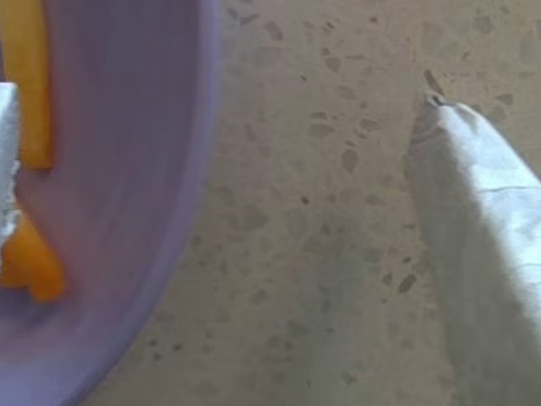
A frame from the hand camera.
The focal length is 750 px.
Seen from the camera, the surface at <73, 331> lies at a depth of 160 mm.
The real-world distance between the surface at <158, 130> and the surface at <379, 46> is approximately 45 mm.
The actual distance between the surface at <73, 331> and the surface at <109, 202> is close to 30 mm.
